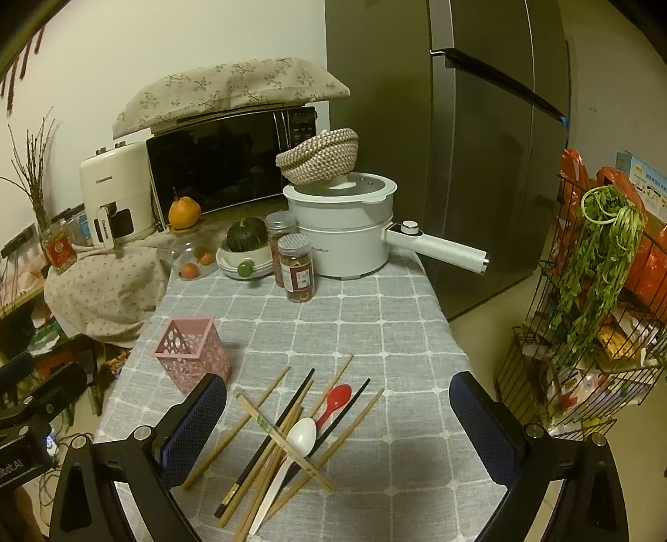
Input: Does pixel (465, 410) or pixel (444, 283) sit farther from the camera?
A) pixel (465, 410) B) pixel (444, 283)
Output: B)
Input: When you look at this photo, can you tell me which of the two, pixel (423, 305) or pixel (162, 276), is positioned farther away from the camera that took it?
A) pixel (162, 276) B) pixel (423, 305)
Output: A)
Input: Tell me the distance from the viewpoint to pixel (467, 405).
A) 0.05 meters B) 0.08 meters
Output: B)
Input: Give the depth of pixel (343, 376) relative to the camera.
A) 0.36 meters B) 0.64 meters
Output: A)
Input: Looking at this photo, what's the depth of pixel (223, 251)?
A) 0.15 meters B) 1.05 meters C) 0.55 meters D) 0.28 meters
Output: C)
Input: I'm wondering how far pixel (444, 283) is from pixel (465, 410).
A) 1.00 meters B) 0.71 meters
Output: B)
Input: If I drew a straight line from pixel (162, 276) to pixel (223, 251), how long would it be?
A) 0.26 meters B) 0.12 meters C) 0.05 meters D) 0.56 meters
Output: A)
